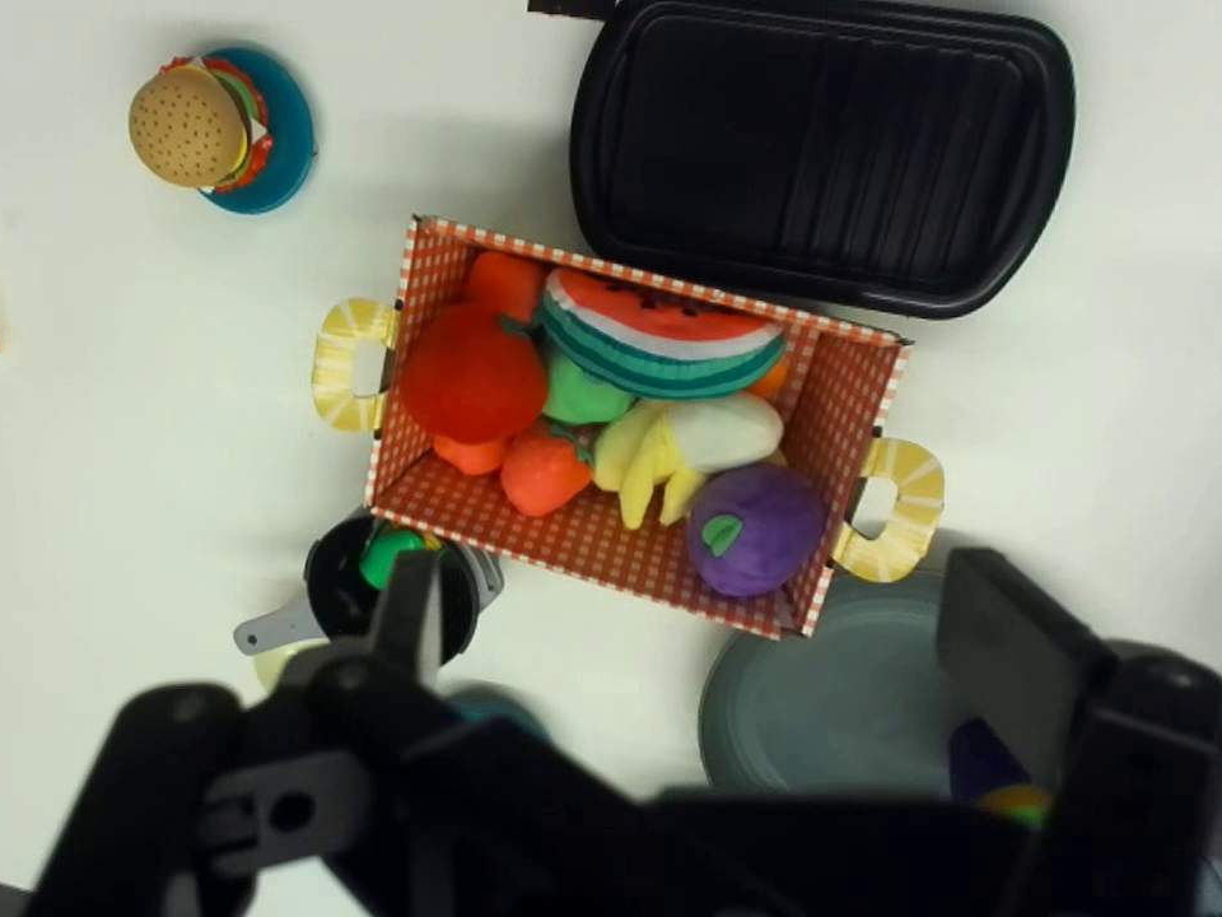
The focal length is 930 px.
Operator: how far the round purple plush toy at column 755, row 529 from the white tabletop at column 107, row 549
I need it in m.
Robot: 0.516 metres
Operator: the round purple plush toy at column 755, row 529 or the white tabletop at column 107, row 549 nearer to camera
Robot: the round purple plush toy
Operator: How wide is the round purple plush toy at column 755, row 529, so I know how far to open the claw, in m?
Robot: 0.077 metres
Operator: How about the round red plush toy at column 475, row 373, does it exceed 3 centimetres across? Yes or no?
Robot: yes
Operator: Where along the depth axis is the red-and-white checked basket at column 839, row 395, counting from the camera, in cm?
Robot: 51.9 centimetres
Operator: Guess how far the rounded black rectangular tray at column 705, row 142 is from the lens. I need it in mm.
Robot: 542 millimetres
